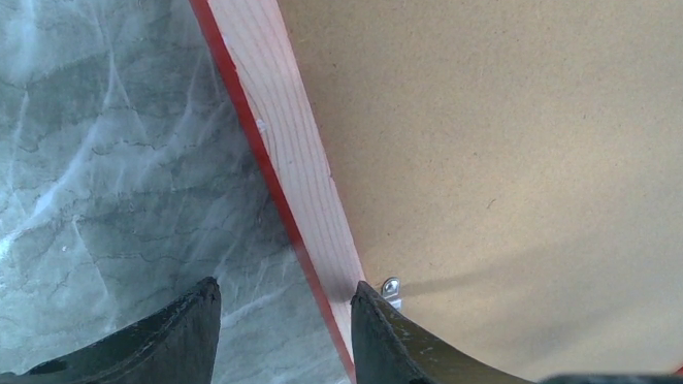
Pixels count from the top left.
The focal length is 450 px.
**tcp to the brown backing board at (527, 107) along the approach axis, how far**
Around 5.7 centimeters forward.

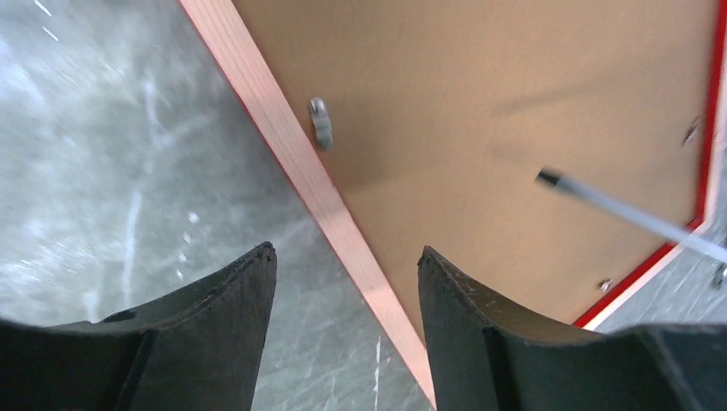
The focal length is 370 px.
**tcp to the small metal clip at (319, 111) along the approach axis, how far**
Around 5.6 centimeters forward.

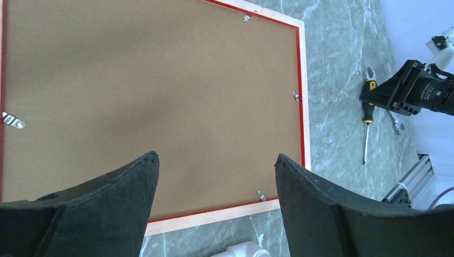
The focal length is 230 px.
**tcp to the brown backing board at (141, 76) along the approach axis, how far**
Around 15.5 centimeters forward.

